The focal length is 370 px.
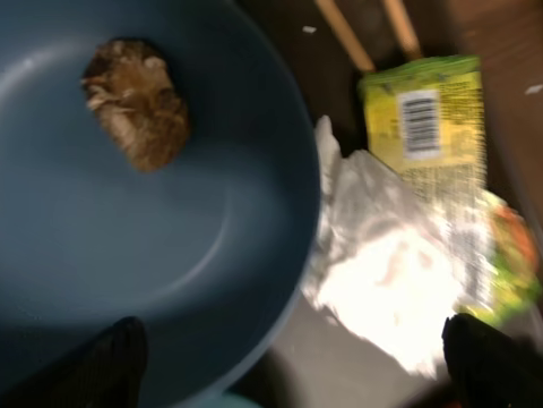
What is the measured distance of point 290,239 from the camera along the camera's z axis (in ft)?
0.55

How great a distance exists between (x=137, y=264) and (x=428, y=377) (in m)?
0.18

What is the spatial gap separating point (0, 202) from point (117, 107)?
82 mm

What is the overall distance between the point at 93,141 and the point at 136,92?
41 millimetres

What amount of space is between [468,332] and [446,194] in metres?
0.10

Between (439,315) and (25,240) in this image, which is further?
(25,240)

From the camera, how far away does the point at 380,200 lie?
166mm

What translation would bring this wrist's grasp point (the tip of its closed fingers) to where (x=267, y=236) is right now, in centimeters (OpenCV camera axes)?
(-0.7, -1.8, 8.8)

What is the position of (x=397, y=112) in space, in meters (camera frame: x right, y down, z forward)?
(0.061, -0.044, 0.174)

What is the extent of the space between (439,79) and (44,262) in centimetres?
22.0

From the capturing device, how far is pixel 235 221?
19.4 centimetres

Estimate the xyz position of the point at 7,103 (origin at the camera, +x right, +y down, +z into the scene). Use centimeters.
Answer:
(-13.0, -4.9, 18.9)

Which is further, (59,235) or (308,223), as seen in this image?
(59,235)

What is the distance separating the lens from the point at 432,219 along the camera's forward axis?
0.16 meters

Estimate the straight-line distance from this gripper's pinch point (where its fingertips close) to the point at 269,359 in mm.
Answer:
125

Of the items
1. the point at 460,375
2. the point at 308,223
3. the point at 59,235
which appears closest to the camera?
the point at 460,375

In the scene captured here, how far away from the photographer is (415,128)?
170 millimetres

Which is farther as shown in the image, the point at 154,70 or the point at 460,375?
the point at 154,70

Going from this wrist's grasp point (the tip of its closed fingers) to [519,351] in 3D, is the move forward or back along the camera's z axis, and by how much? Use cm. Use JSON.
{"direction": "back", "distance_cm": 2.8}

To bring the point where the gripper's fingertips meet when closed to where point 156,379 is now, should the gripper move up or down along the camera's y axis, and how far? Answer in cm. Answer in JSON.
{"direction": "down", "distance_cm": 4.8}

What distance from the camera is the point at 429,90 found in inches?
6.64

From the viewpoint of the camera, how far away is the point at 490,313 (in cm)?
16.8

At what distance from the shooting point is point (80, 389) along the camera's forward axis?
0.07 meters

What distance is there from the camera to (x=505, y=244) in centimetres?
17.0

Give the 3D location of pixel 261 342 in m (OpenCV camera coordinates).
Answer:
(-0.004, 0.060, 0.159)

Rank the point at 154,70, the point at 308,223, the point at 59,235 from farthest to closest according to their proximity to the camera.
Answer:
the point at 59,235
the point at 154,70
the point at 308,223

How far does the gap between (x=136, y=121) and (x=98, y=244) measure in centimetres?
7.1
